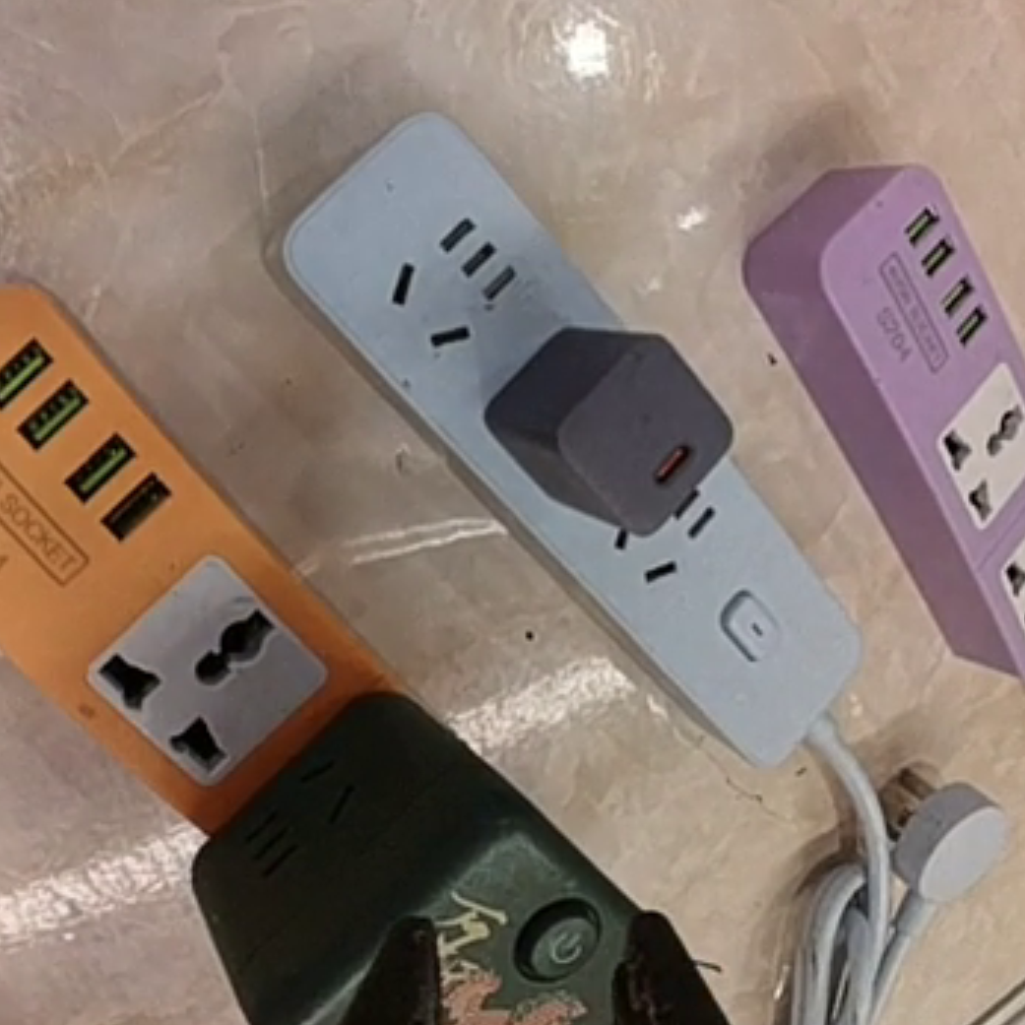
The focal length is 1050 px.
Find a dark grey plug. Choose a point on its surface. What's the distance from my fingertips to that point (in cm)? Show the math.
Where the fingertips would meet: at (530, 955), depth ≈ 9.4 cm
Dark grey plug: at (609, 420), depth ≈ 17.6 cm
Forward = object depth − fingertip depth = 17.6 − 9.4 = 8.2 cm
Right of the fingertips ≈ 1.4 cm
Down from the fingertips ≈ -5.4 cm
Straight-line distance = √(forward² + right² + down²) = √(8.2² + 1.4² + (-5.4)²) = 9.9 cm
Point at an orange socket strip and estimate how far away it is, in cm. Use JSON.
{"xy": [4, 459], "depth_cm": 16.3}
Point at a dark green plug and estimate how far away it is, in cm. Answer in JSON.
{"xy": [385, 822], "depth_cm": 15.5}
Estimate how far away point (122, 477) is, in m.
0.172
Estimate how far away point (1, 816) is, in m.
0.198
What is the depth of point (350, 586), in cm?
22.5
